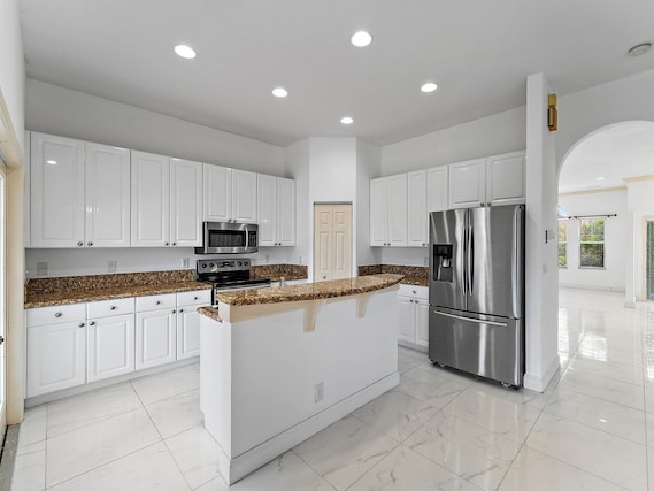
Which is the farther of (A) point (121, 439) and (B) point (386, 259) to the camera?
(B) point (386, 259)

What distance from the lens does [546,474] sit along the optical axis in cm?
196

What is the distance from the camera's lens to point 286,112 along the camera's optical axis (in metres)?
3.97

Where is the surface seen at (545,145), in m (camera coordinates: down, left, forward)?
(-0.97, -2.13, 3.06)

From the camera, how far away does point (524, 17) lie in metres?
2.23

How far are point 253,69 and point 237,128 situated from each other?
163cm

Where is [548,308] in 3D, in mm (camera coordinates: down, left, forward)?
(656, -2305, 3257)

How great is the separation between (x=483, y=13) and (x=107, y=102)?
388 cm

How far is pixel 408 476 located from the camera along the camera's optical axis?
1960mm

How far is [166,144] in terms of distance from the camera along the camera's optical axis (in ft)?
13.6

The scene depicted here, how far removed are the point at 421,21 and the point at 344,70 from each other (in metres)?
0.87

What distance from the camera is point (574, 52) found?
2621 millimetres

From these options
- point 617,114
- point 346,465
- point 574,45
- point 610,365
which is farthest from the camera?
point 610,365

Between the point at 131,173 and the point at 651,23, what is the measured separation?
4739 millimetres

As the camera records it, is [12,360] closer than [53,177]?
Yes

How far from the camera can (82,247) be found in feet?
11.0

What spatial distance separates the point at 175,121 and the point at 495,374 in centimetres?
479

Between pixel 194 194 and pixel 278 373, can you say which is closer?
pixel 278 373

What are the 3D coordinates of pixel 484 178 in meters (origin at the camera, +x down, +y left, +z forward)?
(-0.80, -1.88, 3.77)

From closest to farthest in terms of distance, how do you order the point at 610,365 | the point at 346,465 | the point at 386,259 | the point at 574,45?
the point at 346,465
the point at 574,45
the point at 610,365
the point at 386,259

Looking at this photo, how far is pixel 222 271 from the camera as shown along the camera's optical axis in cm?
449

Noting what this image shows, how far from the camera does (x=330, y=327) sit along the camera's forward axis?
251cm

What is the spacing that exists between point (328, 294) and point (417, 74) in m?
2.29
